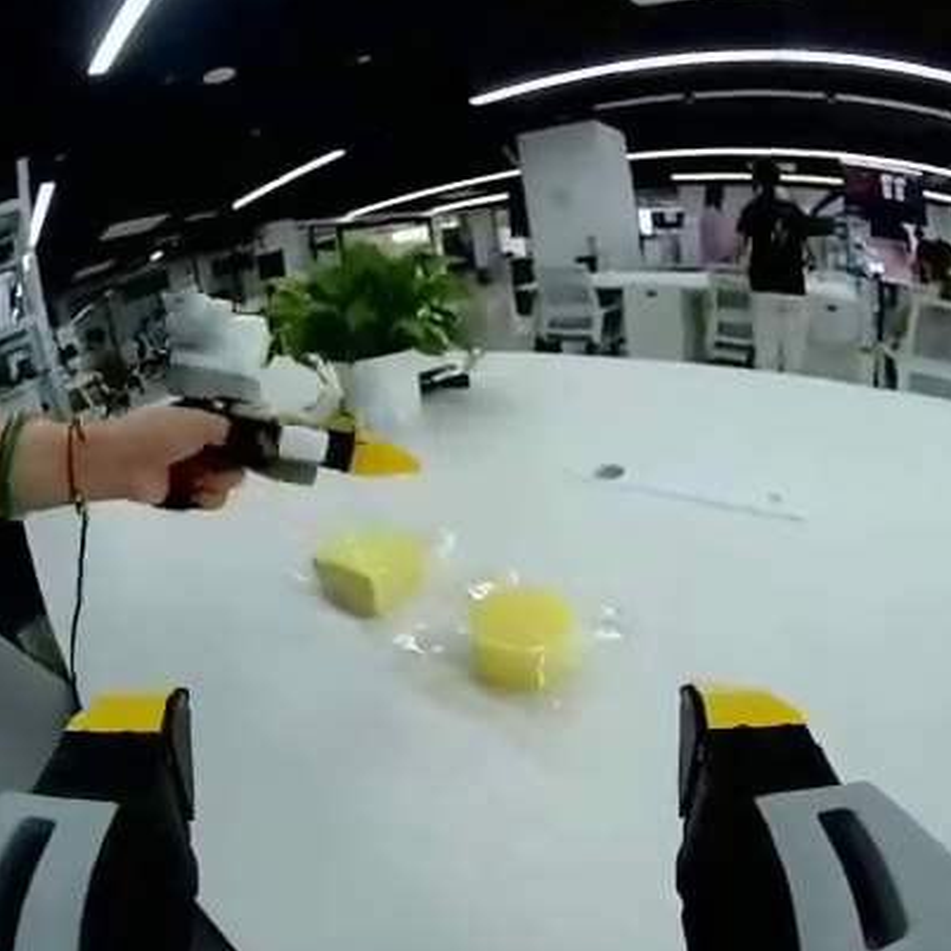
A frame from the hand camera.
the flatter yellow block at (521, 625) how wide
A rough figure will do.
around 7 cm
